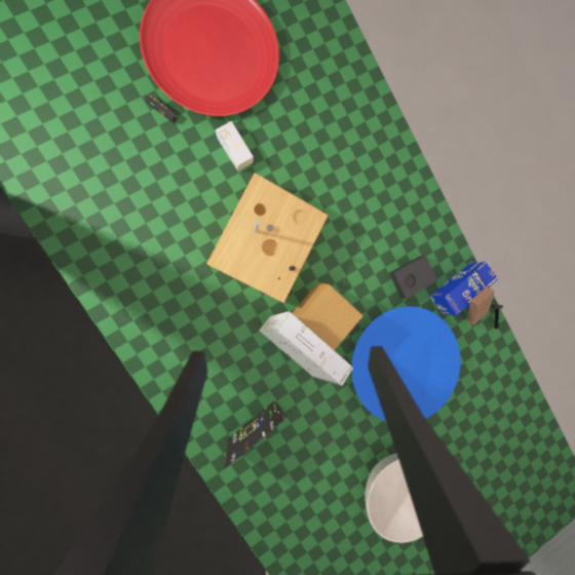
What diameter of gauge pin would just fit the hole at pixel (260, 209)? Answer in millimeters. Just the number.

20

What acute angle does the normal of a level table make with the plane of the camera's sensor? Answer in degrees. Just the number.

81

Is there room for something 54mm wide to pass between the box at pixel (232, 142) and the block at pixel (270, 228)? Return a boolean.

False

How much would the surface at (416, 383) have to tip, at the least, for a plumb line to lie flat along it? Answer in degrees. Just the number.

89

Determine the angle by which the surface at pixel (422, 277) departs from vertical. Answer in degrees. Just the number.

90

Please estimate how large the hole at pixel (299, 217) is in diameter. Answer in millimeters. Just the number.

24

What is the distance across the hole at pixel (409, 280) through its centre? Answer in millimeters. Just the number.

26

